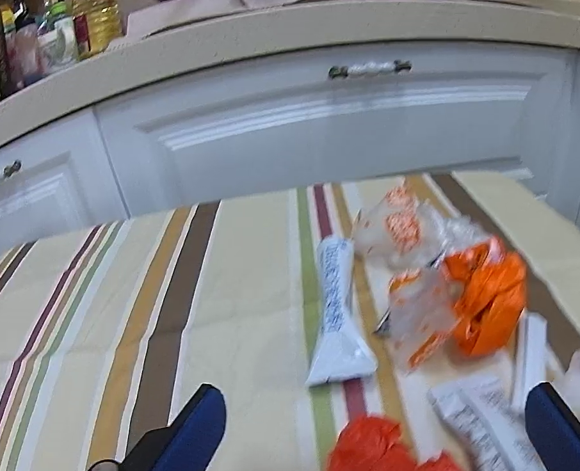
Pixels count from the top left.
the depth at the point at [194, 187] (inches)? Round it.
24 inches
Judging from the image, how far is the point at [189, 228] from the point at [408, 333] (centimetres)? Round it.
31 centimetres
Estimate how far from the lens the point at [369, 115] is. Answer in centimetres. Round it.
58 centimetres
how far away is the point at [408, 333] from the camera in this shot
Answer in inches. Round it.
9 inches
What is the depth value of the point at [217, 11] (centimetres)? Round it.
58 centimetres
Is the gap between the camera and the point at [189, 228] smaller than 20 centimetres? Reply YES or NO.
NO
